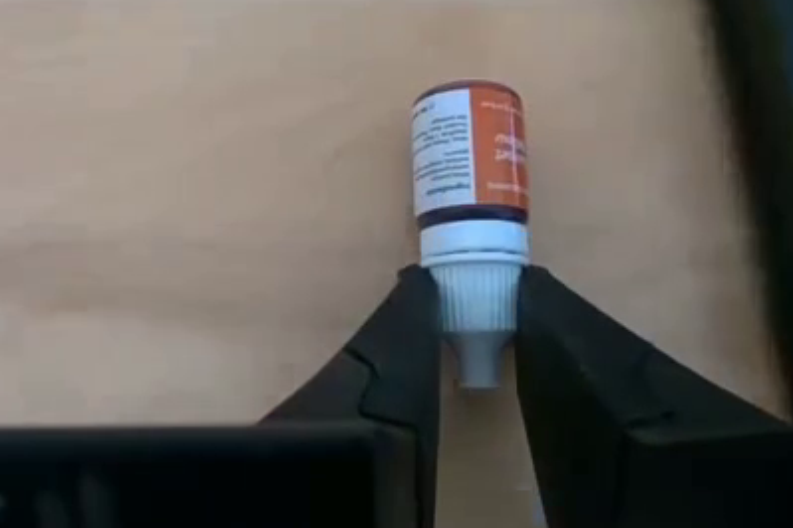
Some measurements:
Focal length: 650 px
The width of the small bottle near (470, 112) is 1.7 centimeters.
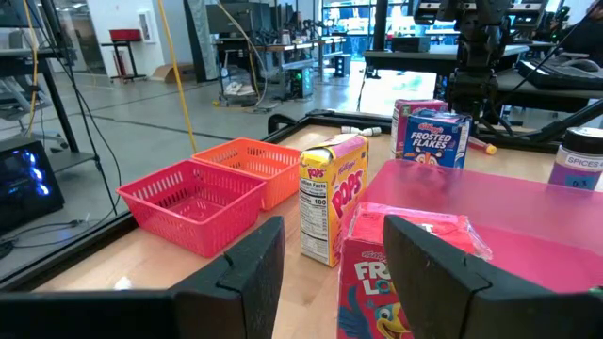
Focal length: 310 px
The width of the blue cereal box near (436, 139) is 7.6 centimeters.
